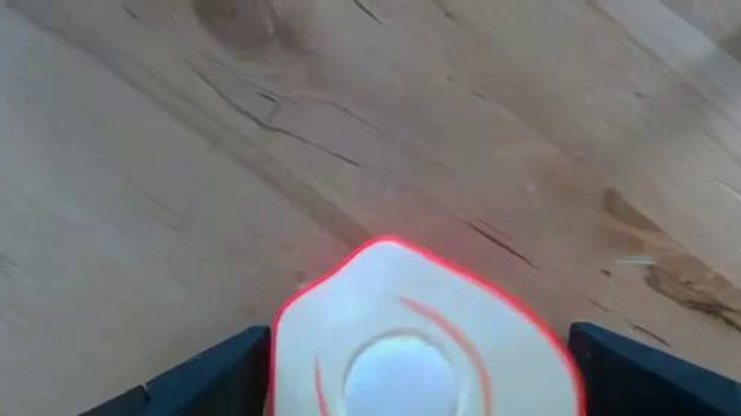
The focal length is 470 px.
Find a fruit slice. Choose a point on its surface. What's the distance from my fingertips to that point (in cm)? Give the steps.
Where the fingertips would meet: at (429, 339), depth ≈ 10.9 cm
Fruit slice: at (428, 396), depth ≈ 9.5 cm
Ahead = object depth - fingertip depth = 9.5 - 10.9 = -1.4 cm
Right of the fingertips ≈ -0.2 cm
Down from the fingertips ≈ 0.9 cm
Distance = sqrt(ahead^2 + right^2 + down^2) = sqrt((-1.4)^2 + (-0.2)^2 + 0.9^2) = 1.7 cm
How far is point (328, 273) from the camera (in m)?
0.109
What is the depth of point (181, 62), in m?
0.111
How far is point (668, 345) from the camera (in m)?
0.109
